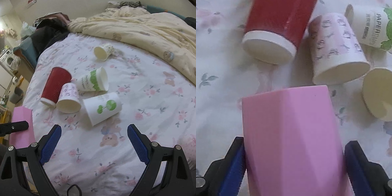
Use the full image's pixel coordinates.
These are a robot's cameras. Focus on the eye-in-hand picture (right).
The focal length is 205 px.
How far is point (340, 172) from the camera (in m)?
0.098
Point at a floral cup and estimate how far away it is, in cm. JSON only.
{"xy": [336, 48], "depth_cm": 20.9}
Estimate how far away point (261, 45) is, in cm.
19.9
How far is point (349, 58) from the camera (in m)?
0.203
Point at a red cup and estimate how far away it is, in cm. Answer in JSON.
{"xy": [283, 5], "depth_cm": 19.7}
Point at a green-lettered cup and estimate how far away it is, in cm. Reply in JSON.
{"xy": [381, 28], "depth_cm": 25.0}
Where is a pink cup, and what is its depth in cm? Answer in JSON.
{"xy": [298, 168], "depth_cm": 9.1}
